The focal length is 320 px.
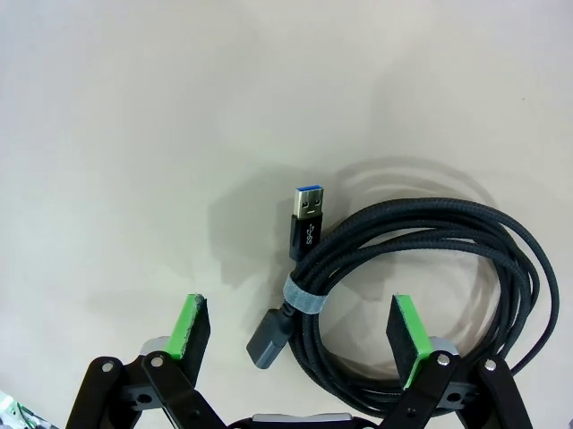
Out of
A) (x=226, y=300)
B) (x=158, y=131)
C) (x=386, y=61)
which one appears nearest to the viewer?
(x=386, y=61)

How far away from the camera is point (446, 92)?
0.406ft

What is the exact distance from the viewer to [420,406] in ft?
0.25

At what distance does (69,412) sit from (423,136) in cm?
41.4

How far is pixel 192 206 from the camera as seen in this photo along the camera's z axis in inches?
6.14

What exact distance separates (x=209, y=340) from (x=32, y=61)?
0.21 meters

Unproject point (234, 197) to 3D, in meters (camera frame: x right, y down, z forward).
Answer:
(-0.026, -0.012, 0.152)

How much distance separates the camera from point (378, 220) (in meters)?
0.13

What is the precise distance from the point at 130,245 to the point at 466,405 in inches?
7.10

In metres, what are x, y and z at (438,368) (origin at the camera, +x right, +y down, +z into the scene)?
(0.049, 0.048, 0.091)

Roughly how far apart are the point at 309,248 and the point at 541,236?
127mm

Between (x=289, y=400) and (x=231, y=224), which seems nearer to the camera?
(x=231, y=224)

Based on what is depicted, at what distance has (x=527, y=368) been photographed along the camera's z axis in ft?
0.53

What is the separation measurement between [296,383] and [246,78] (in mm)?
174

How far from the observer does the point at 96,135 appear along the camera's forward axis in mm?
151

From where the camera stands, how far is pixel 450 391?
3.59 inches

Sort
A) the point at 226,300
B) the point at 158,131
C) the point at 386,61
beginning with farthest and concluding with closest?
the point at 226,300
the point at 158,131
the point at 386,61

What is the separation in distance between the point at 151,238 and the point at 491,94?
0.19 metres

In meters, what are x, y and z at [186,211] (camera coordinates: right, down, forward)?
(-0.051, -0.005, 0.157)

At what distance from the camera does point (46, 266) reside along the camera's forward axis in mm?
187

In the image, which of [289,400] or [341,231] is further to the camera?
[289,400]

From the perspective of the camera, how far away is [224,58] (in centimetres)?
13.2
